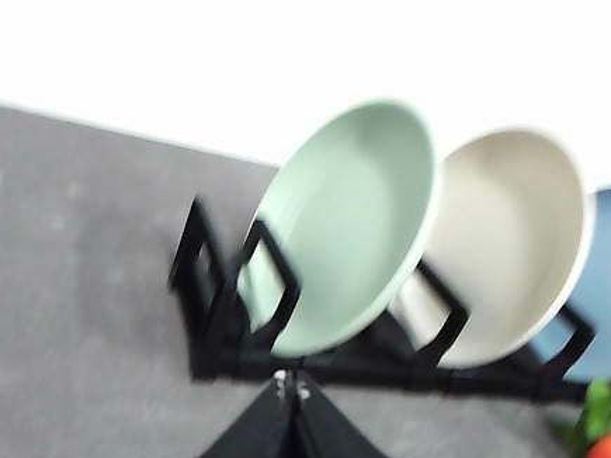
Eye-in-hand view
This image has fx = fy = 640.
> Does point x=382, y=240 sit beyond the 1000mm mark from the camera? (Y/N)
N
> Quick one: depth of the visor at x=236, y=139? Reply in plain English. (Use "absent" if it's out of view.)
absent
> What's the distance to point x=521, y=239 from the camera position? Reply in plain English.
It's roughly 507mm from the lens.
